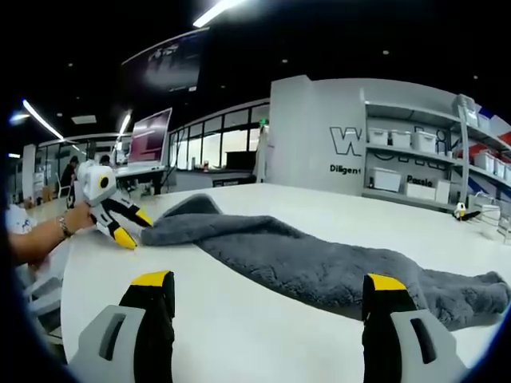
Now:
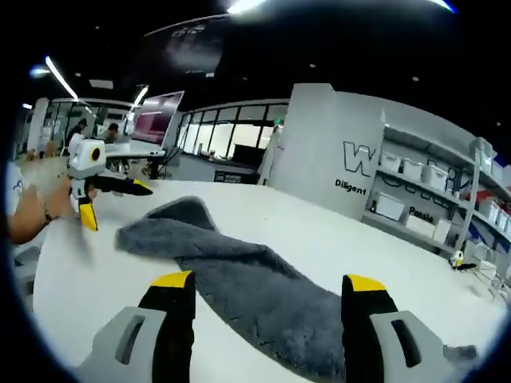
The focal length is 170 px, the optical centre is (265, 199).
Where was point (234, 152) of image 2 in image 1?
[226, 159]
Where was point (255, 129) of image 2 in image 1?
[243, 134]
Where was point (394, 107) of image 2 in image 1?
[372, 84]
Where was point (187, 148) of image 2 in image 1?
[180, 164]
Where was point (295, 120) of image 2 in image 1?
[279, 117]
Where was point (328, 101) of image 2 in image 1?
[306, 92]
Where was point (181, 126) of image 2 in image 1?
[170, 145]
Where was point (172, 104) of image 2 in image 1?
[162, 122]
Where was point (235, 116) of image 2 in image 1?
[220, 125]
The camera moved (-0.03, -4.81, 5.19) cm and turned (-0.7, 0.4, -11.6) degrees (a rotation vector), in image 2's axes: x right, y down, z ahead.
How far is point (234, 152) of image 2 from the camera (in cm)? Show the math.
Same point in image 1: (226, 159)
Lens distortion: small
Without the rotation = (226, 159) rotated by (0.7, -0.4, 11.6) degrees = (234, 150)
Parallax in y = 150 − 152 = -2 px, too small to triangulate
Estimated depth ≈ 456.6 cm
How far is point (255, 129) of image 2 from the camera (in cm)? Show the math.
Same point in image 1: (243, 134)
Lens distortion: small
Without the rotation = (243, 134) rotated by (0.7, -0.4, 11.6) degrees = (256, 128)
Parallax in x = 256 − 255 = 1 px, too small to triangulate
Estimated depth ≈ 420.3 cm
